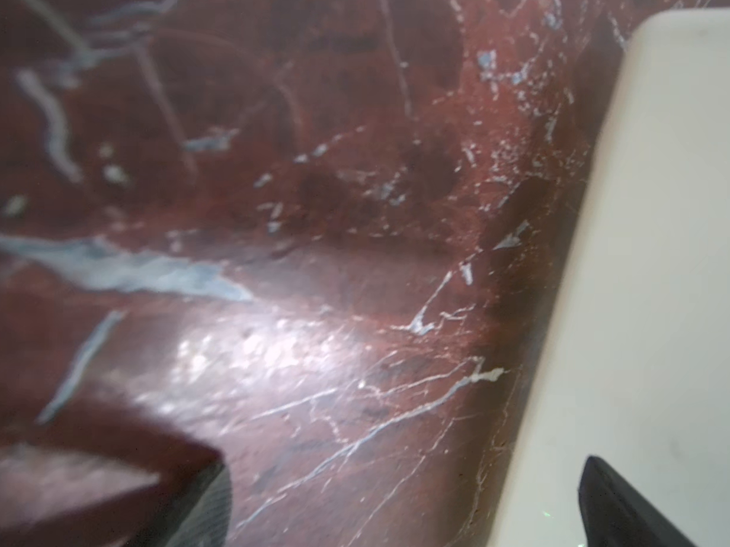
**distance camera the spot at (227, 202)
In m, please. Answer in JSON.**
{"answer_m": 0.077}

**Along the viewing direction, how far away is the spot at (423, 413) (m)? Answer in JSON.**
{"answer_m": 0.142}

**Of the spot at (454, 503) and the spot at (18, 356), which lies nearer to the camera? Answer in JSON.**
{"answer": "spot at (18, 356)"}

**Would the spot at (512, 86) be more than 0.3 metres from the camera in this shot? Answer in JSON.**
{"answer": false}

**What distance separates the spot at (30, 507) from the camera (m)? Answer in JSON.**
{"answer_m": 0.081}

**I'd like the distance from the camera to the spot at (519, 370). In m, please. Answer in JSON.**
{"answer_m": 0.171}

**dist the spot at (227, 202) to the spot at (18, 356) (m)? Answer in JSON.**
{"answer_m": 0.039}

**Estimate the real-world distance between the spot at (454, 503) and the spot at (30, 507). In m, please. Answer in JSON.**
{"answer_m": 0.157}

